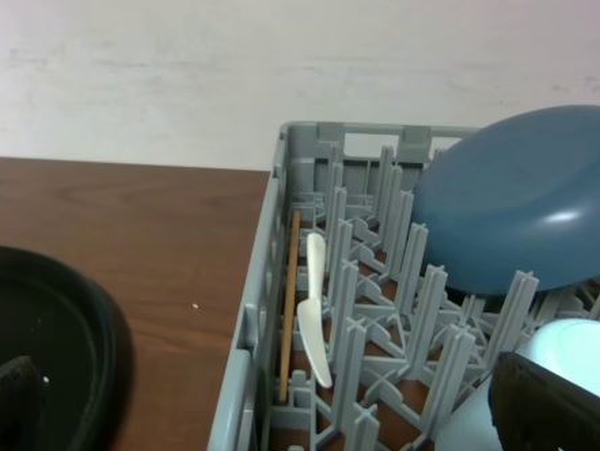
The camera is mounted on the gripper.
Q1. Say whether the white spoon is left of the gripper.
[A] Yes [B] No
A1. [B]

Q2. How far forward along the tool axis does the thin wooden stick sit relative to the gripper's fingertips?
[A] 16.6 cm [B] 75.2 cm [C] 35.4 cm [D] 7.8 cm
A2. [C]

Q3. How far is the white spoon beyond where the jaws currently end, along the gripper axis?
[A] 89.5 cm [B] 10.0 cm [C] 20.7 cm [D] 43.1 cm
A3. [C]

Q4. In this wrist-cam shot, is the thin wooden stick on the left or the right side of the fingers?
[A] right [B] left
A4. [A]

